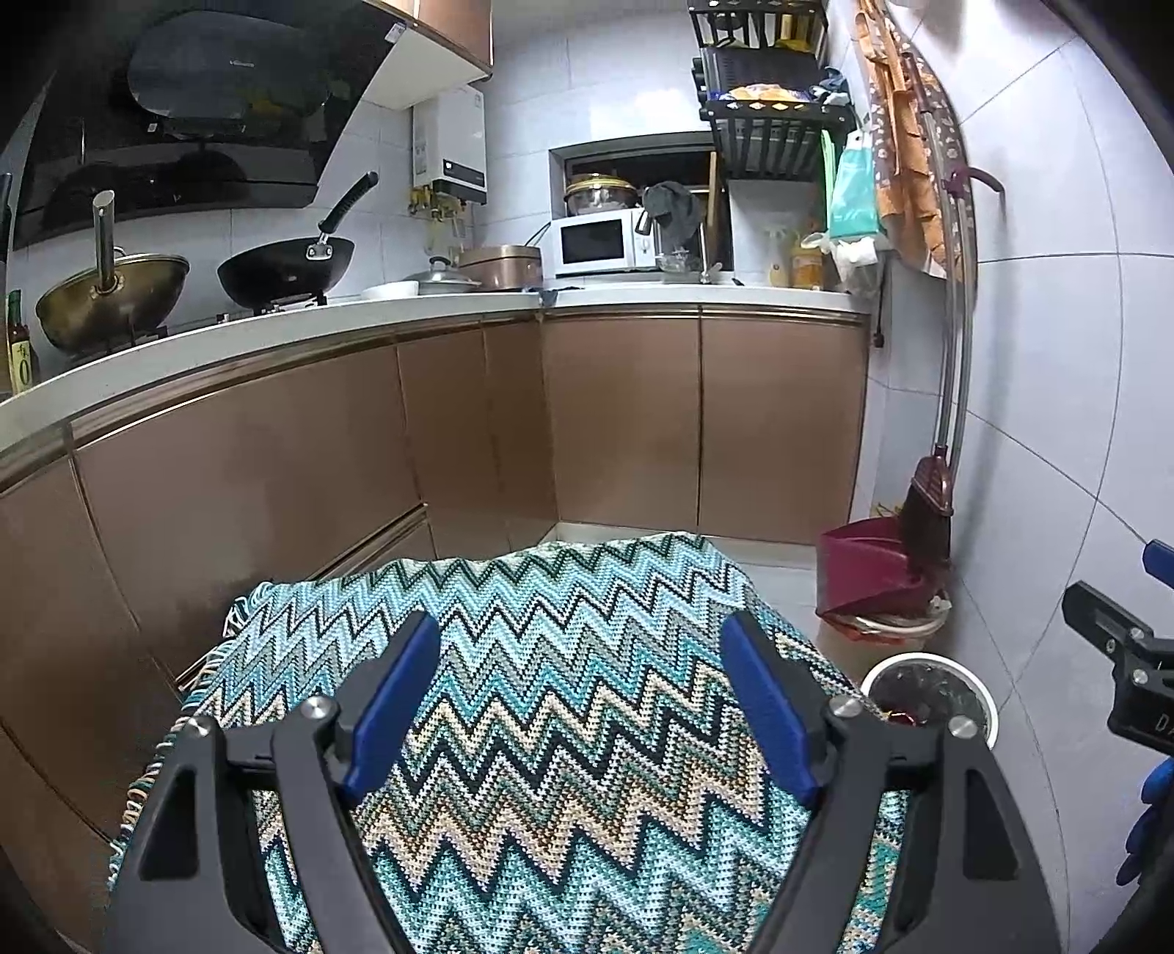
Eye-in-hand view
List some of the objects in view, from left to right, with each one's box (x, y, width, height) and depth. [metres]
1. black frying pan: [218, 171, 161, 142]; 0.636 m
2. white water heater: [412, 85, 75, 120]; 1.230 m
3. white microwave: [550, 207, 110, 70]; 1.513 m
4. dark red dustpan: [817, 517, 125, 100]; 0.719 m
5. teal plastic bag: [827, 131, 54, 108]; 0.664 m
6. brown broom: [898, 443, 56, 131]; 0.603 m

